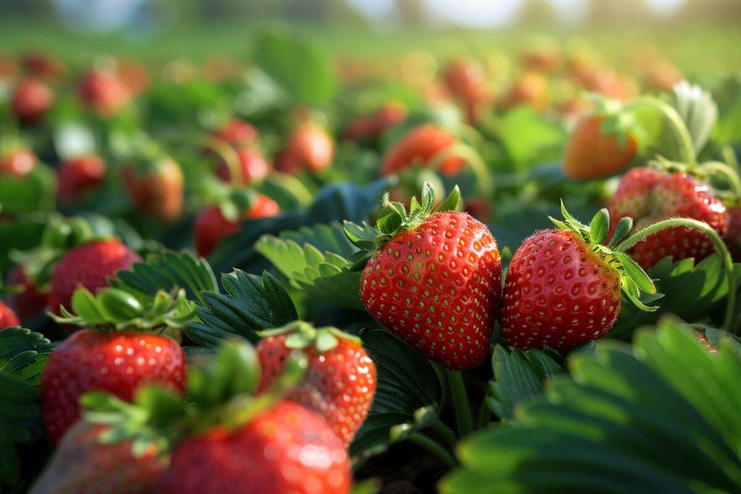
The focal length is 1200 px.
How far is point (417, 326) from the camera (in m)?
0.32
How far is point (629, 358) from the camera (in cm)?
25.7
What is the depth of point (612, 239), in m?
0.31
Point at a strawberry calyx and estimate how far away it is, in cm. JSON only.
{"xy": [200, 407], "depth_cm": 26.7}
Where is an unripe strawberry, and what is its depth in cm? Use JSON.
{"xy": [323, 374], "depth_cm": 27.8}
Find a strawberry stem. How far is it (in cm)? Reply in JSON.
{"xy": [715, 241], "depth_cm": 32.9}
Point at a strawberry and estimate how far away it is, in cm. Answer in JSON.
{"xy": [433, 280], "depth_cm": 31.6}
